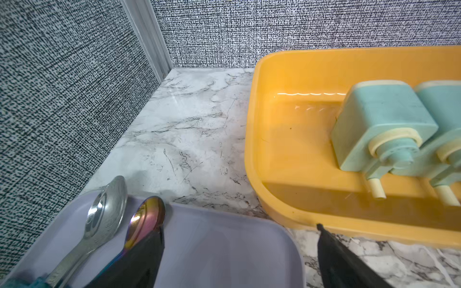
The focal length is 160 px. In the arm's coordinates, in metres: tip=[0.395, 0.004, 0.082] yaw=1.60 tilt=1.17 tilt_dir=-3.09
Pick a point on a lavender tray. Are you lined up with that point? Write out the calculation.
Lavender tray: at (224, 251)
Going straight down, the gripper lands at: (240, 257)
Gap right in the image: about -0.015 m
Gap up in the image: about 0.004 m
Image right, in the arm's axes = (cos(yaw), sin(yaw)) = (cos(1.60), sin(1.60)) = (-0.029, 1.000)
Image up, in the arm's axes = (-sin(yaw), cos(yaw)) = (-1.000, -0.029)
Move = gap right * image right + gap up * image up = -0.015 * (-0.029, 1.000) + 0.004 * (-1.000, -0.029) = (-0.004, -0.015) m
Goal = tip + move = (0.395, 0.004) + (-0.004, -0.015) = (0.391, -0.011) m
Distance to move = sqrt((-0.004)^2 + (-0.015)^2) = 0.016 m
Lined up (within 0.02 m)? 0.016 < 0.02, so yes
